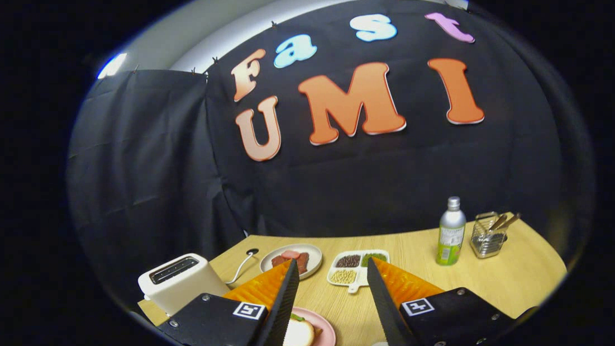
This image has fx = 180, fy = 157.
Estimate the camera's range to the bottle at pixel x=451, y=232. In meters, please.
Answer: 0.270 m
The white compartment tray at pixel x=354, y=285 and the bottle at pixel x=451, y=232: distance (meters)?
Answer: 0.251 m
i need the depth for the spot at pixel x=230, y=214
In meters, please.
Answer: 1.105 m
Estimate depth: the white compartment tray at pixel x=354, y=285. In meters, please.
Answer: 0.322 m
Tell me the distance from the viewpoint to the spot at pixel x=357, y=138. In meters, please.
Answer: 0.653 m
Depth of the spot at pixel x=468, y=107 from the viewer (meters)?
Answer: 0.419 m
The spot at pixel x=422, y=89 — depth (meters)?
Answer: 0.497 m
